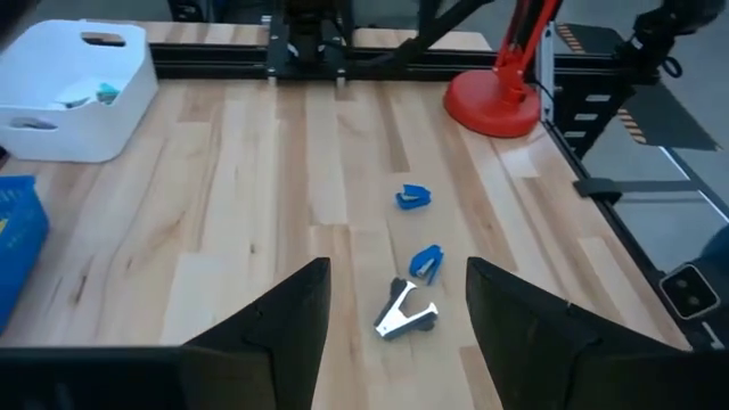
(1) What advance is still needed to bring the fingertips level with the blue basket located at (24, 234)?
A: 9.4 cm
B: 45.5 cm
C: 20.7 cm
Solution: C: 20.7 cm
(2) Does reaching the blue basket mean moving the hand left or right?
A: right
B: left
Solution: B: left
